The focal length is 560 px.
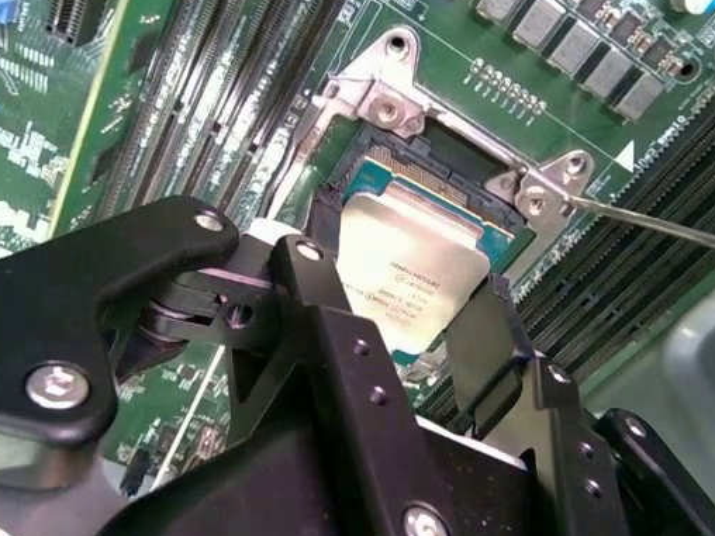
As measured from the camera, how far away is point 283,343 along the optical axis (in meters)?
0.095

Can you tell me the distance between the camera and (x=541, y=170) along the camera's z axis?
146 millimetres

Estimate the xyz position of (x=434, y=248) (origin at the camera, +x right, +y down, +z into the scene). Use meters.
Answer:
(0.020, -0.005, 0.145)

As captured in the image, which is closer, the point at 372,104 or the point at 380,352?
the point at 380,352

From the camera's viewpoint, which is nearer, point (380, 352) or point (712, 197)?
point (380, 352)

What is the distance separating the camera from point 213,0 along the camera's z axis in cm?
12.8

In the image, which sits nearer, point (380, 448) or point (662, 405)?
point (380, 448)

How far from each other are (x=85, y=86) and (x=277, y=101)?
4.9cm

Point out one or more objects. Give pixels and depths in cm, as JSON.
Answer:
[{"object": "cpu", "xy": [420, 259], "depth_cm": 14.7}, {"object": "thin locking lever", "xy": [680, 231], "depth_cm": 11.3}]

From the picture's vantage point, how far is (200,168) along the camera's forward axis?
0.487 feet

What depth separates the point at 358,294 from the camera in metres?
0.153

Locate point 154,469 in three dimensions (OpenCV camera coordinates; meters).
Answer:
(-0.082, 0.081, 0.221)

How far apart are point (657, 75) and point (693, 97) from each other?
0.012m

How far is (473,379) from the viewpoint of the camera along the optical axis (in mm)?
135

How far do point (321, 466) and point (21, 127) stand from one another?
5.08 inches

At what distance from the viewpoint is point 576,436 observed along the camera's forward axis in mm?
95

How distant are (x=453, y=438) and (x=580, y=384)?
0.377 feet

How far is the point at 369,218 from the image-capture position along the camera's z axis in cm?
14.1
